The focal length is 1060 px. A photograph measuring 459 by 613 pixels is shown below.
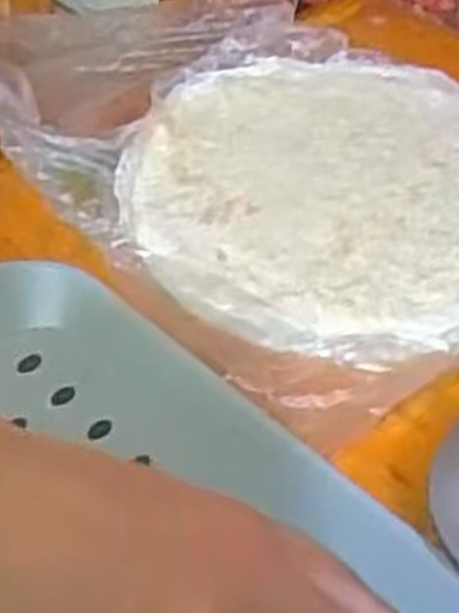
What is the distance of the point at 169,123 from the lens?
50.7 centimetres

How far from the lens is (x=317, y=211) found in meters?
0.458

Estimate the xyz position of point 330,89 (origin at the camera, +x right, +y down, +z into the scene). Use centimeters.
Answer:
(5.1, -11.0, 53.0)

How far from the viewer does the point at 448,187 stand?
0.465 m

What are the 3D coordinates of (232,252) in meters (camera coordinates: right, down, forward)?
(0.001, -0.023, 0.439)

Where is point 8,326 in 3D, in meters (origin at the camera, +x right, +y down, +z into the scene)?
(-0.082, 0.006, 0.405)

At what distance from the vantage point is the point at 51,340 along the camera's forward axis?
0.405 metres

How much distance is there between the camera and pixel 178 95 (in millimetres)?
523

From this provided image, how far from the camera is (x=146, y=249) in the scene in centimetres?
43.9

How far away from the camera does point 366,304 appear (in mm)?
416

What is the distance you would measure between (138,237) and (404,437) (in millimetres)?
140

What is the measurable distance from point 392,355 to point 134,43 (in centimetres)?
26.1

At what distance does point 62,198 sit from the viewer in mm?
455

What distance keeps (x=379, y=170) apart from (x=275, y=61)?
10.5 centimetres

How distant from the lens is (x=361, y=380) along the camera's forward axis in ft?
1.243

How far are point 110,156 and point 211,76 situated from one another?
9.0cm
